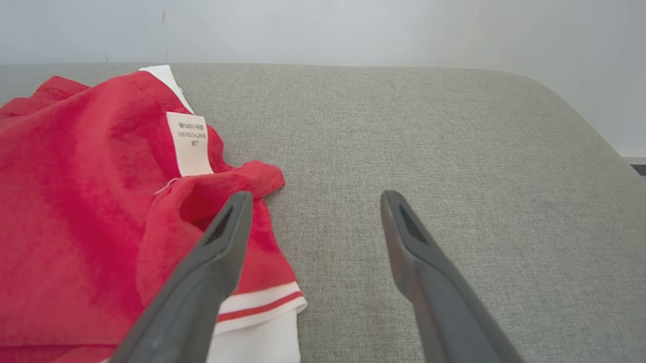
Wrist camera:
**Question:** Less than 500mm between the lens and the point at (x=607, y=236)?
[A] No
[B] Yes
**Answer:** B

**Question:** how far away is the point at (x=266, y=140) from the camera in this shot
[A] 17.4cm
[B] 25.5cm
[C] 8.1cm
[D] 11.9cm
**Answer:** B

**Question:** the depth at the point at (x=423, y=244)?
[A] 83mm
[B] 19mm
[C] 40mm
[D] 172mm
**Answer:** A

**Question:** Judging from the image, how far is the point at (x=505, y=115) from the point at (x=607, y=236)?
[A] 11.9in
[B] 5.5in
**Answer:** B

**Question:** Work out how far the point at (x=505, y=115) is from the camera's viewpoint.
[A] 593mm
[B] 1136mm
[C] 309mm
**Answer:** C

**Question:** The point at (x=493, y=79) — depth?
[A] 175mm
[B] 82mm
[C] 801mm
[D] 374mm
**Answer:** D

